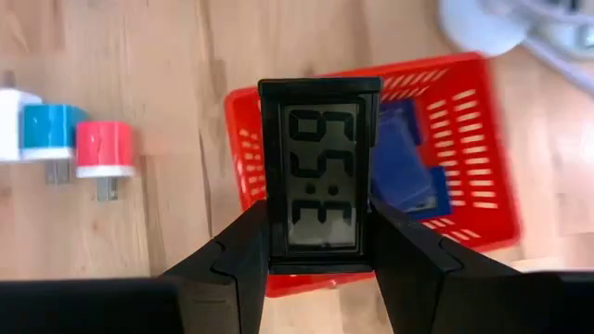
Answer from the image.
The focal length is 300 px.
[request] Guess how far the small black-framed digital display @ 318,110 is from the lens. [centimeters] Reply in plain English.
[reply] The camera is separated from the small black-framed digital display @ 318,110 by 9.1 centimeters.
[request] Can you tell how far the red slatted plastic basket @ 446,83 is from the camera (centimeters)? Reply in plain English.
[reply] The red slatted plastic basket @ 446,83 is at a depth of 19.4 centimeters.
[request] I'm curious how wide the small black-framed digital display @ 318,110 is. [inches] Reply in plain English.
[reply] From the image, the width of the small black-framed digital display @ 318,110 is estimated at 1.3 inches.
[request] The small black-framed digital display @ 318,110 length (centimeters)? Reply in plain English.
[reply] The estimated length of the small black-framed digital display @ 318,110 is 6.3 centimeters.
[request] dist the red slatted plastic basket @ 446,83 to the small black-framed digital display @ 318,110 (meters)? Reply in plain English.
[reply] In the real scene, the red slatted plastic basket @ 446,83 and the small black-framed digital display @ 318,110 are separated by 0.142 meters, point to point.
